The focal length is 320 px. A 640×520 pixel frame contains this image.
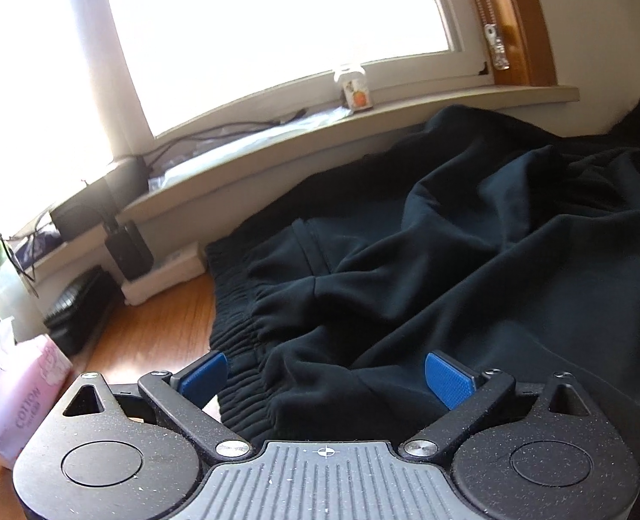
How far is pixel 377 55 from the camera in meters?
0.470

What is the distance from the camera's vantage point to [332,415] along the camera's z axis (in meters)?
0.129

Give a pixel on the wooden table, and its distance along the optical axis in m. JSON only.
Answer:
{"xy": [148, 326], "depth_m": 0.306}

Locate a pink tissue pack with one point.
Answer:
[15,408]

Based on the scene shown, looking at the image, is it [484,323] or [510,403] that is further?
[484,323]

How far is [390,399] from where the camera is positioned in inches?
5.09

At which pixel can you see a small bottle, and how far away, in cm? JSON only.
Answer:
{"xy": [356, 93], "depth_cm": 40.6}

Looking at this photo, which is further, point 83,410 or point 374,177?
point 374,177

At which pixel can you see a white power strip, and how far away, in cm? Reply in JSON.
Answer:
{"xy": [165, 275], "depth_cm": 35.9}

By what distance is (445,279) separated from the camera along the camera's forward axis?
19.0 centimetres

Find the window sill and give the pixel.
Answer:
(405, 121)

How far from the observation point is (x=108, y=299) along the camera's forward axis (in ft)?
1.255

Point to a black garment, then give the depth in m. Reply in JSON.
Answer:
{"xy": [470, 258], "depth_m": 0.197}

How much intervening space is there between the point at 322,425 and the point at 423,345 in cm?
6.9

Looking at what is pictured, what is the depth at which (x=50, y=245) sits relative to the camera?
1.193 ft

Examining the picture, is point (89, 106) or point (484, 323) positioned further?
point (89, 106)

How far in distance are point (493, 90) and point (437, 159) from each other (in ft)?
0.659

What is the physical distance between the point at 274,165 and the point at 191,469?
1.185 ft

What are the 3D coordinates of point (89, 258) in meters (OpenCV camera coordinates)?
(-0.334, -0.006, 0.381)

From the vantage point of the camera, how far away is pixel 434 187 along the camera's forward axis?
0.282 meters

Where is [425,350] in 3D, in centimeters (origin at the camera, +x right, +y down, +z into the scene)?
(5.5, 4.7, 15.9)

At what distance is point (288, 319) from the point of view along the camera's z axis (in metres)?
0.196

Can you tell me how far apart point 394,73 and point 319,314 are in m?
0.455
